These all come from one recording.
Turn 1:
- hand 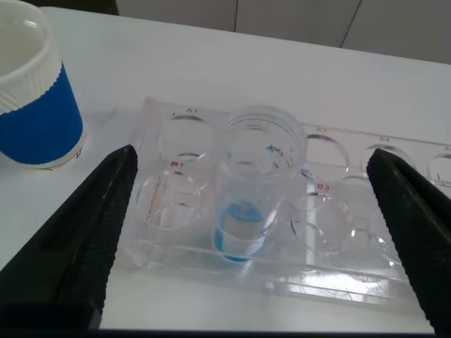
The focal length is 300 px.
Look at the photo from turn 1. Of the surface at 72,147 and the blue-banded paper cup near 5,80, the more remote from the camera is the surface at 72,147.
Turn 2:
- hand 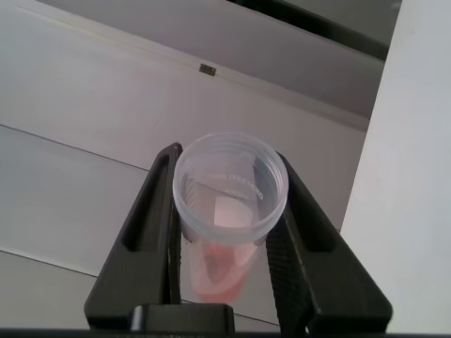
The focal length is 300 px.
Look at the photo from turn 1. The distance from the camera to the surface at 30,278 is 6.7 cm.
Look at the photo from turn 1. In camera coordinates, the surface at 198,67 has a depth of 28.4 cm.
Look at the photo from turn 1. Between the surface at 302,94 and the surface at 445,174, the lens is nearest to the surface at 445,174.
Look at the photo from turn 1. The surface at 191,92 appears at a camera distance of 26.8 cm.
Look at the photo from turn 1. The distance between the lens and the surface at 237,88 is 27.3 cm.
